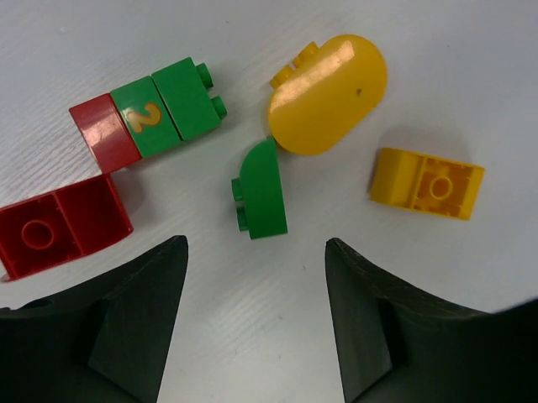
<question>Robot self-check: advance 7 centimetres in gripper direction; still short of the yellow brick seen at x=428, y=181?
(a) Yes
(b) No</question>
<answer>b</answer>
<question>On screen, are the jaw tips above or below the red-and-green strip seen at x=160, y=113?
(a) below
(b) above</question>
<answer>a</answer>
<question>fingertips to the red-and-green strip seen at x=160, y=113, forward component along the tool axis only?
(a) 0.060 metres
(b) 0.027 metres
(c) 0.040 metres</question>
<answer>c</answer>
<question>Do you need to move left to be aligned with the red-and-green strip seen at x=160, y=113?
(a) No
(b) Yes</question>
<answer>b</answer>
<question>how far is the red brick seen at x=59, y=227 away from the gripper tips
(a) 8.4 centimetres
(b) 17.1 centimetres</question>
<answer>a</answer>
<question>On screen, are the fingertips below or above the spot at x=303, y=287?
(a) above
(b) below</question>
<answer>a</answer>
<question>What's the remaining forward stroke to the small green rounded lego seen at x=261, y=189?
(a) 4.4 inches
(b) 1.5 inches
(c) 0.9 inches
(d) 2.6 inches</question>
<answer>c</answer>
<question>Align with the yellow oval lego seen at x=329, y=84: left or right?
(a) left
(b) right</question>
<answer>b</answer>
